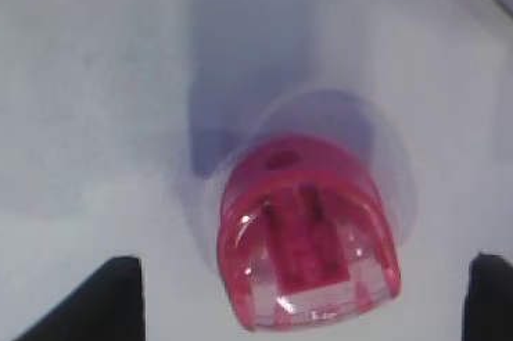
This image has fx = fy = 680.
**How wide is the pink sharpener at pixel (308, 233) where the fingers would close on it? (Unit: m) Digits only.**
0.036

